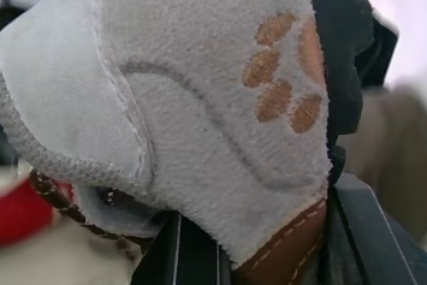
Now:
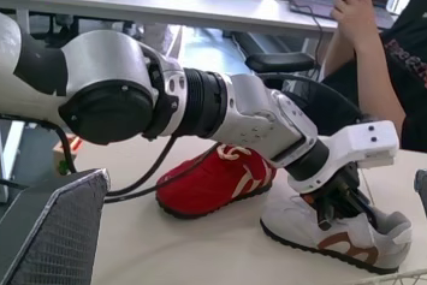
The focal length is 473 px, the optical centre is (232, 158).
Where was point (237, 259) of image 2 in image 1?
[59, 279]
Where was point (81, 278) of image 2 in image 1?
on the gripper
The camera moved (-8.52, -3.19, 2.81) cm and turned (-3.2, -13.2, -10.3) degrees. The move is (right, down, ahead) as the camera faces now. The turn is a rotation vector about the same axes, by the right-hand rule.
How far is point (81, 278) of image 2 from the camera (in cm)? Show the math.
In image 1: it moves with the camera, so can't triangulate
Depth by eye ≈ 8.8 cm
